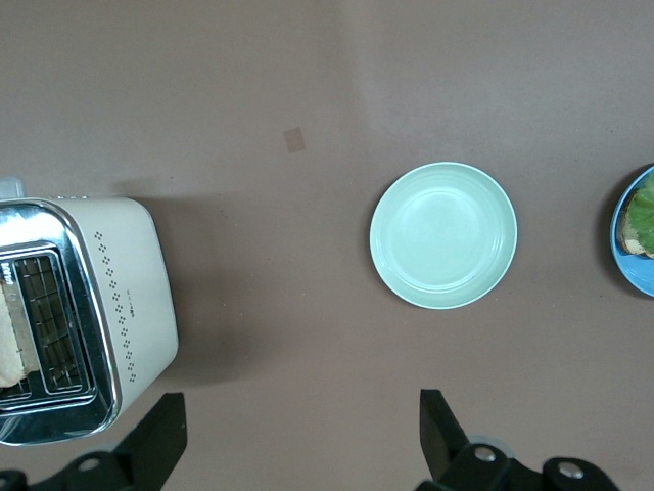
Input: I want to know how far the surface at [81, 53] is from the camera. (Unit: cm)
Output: From the viewpoint of this photo, the surface at [81, 53] is 52.4 centimeters away.
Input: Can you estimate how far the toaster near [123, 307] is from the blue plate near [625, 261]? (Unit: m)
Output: distance from the blue plate near [625, 261] to the toaster near [123, 307] is roughly 0.651 meters
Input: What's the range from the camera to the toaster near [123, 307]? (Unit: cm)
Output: The toaster near [123, 307] appears at a camera distance of 42.7 centimeters.
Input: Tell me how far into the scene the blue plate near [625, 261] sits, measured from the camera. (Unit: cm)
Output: The camera is separated from the blue plate near [625, 261] by 54.9 centimeters.
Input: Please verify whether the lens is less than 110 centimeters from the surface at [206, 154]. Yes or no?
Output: yes
